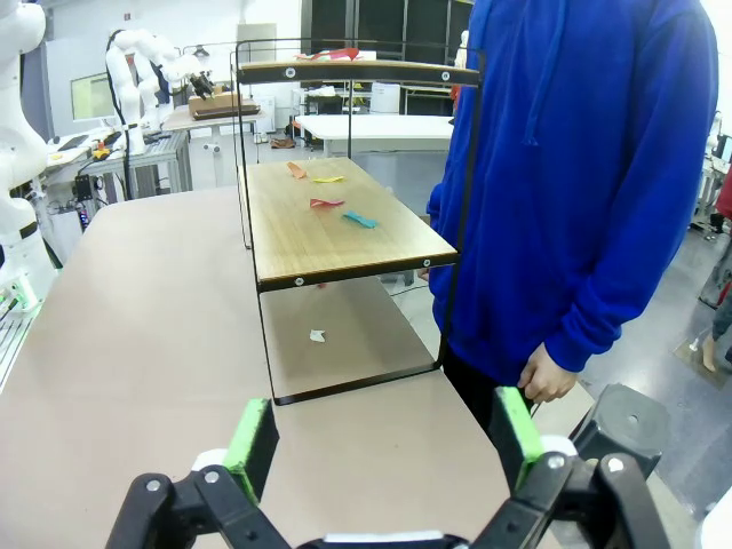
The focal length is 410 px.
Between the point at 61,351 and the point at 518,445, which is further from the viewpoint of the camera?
the point at 61,351

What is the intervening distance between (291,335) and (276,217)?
0.164 metres

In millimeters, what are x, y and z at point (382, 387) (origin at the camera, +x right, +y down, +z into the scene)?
(18, 120, 471)

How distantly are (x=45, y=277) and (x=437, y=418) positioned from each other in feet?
3.114

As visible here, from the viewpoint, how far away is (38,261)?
2.484 ft

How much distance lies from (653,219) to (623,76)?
151 millimetres

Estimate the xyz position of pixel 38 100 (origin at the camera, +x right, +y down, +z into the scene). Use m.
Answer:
(-4.092, -2.298, 3.548)

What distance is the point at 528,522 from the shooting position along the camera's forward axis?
75mm

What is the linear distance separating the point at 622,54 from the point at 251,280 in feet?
2.017

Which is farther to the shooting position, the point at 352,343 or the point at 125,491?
the point at 352,343

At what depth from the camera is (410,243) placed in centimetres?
42.7

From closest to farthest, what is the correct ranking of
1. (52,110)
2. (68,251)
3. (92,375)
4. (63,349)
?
(92,375), (63,349), (68,251), (52,110)

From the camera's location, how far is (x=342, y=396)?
1.496 feet

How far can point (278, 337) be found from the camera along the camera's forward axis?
54.0cm

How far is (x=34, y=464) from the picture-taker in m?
0.318

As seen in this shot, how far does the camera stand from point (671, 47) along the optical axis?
0.269 meters

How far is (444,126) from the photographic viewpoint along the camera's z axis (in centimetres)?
212.7

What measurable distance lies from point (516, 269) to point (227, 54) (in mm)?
6212

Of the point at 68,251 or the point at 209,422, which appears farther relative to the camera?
the point at 68,251

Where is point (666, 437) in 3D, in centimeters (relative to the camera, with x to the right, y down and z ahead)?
(81.1, 41.4, 84.9)

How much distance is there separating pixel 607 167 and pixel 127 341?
650 millimetres

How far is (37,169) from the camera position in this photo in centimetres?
72.1

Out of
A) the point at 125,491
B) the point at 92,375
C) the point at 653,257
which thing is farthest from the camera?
the point at 92,375
